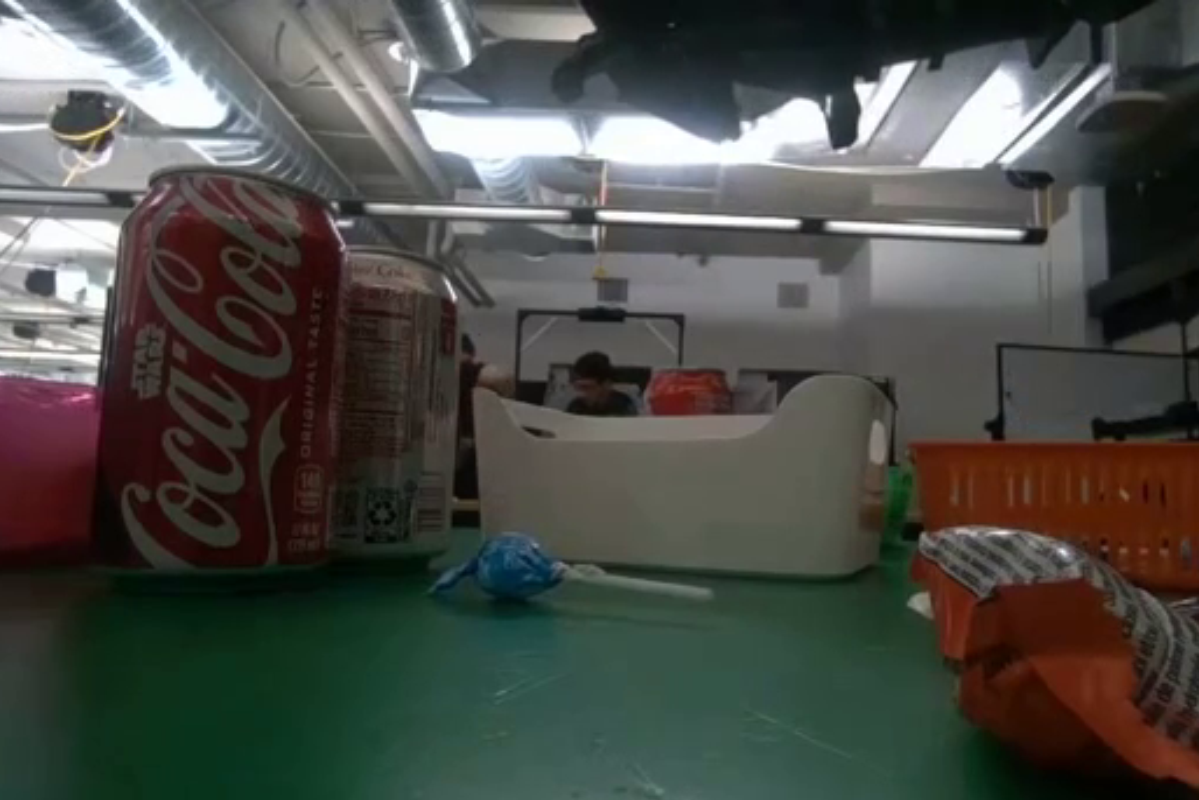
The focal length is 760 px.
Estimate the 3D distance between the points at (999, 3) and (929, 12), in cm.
4.3
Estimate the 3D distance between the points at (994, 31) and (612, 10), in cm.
24.7
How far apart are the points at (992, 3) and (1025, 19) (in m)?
0.026
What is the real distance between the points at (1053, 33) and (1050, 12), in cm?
1.4
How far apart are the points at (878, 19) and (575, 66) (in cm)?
19.4
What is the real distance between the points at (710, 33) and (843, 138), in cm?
18.1
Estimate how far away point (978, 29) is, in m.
0.484
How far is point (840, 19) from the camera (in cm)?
47.4
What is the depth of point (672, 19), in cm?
44.6
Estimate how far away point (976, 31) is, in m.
0.486
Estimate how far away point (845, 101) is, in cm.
56.0
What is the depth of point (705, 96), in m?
0.474
